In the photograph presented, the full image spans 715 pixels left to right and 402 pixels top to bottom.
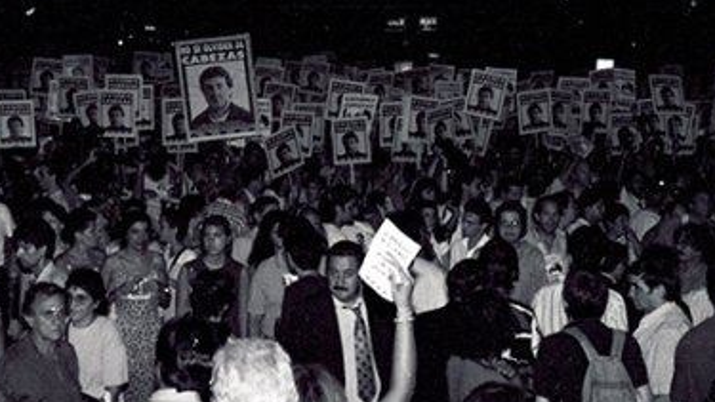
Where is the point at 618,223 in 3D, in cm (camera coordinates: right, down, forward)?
(224, 20, 1330)

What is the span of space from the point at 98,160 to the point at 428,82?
370 inches

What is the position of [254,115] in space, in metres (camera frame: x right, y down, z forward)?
(-0.81, -0.67, 12.08)

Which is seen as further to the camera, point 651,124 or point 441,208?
point 651,124

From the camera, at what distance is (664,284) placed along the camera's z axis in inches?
331

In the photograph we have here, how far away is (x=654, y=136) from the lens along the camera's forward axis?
24580 mm

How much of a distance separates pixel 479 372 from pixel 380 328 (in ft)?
3.81

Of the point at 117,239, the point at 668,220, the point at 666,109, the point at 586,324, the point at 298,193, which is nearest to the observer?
the point at 586,324

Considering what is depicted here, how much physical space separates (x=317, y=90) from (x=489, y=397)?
1788 centimetres

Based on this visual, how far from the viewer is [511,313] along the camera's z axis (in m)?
7.46

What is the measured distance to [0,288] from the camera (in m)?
12.3

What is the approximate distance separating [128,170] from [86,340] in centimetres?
1058

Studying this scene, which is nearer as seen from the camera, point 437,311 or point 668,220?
point 437,311

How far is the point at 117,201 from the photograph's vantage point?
13.6m

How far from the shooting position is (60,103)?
19.8m

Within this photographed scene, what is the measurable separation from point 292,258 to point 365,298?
486 mm

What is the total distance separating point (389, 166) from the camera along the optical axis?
19.5 m

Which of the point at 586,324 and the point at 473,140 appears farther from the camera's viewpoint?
the point at 473,140

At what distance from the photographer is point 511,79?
19.4 m

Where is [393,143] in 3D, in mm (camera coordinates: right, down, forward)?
(452, -716, 19298)

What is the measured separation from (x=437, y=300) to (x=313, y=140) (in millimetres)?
12501

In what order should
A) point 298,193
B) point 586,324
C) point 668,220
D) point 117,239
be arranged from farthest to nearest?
point 298,193 > point 668,220 > point 117,239 > point 586,324

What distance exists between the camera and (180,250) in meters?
12.2
